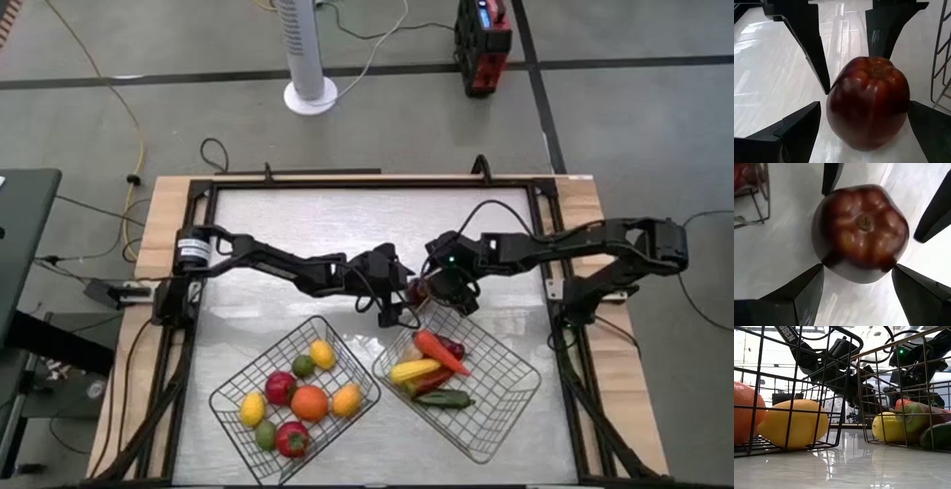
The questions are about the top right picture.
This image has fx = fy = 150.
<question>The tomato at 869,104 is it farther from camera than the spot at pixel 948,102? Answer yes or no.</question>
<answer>no</answer>
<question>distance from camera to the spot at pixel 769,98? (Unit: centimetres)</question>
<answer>roughly 20.3 cm</answer>
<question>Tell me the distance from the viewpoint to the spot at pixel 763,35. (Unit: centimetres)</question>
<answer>roughly 30.5 cm</answer>
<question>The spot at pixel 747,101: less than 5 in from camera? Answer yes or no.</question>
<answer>no</answer>
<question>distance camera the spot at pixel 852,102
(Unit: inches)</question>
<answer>roughly 3.9 in</answer>
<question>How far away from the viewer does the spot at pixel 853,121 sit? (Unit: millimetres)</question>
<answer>roughly 104 mm</answer>
